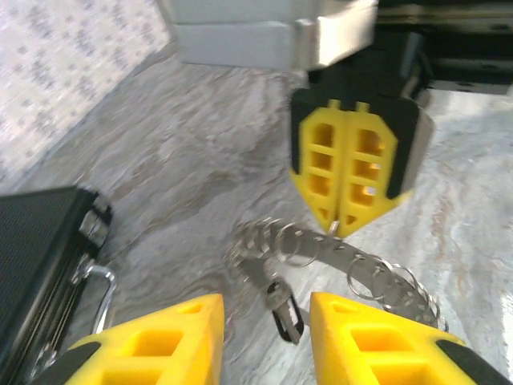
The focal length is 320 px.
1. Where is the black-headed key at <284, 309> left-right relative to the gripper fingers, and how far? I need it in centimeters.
1.6 cm to the right
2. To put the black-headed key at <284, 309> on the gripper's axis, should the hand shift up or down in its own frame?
down
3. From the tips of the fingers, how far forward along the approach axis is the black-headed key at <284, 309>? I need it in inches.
4.1 in
